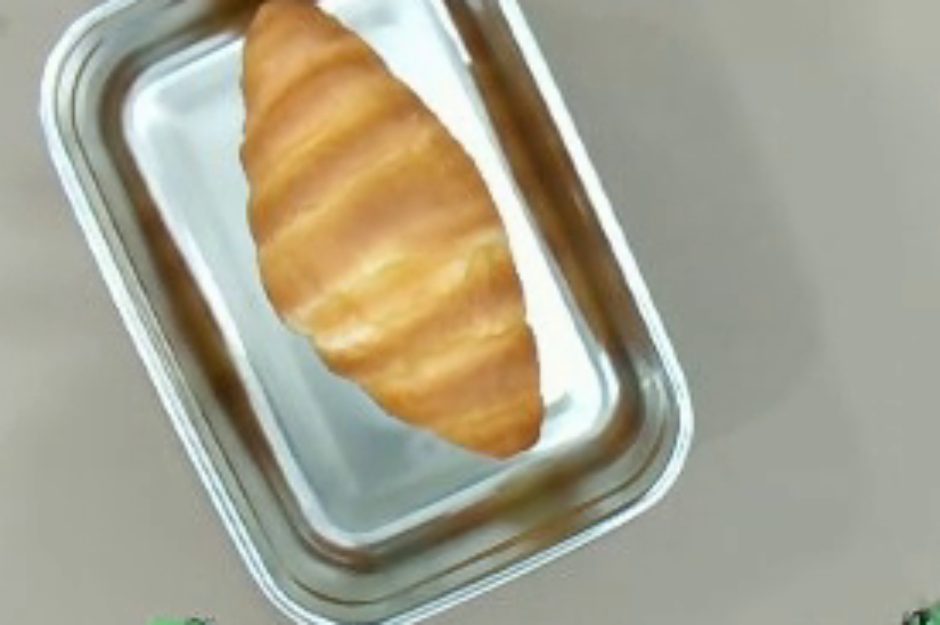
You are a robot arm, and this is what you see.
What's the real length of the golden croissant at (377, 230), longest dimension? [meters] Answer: roughly 0.131 m
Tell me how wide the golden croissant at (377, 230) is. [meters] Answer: roughly 0.067 m
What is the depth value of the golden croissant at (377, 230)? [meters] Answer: roughly 0.329 m
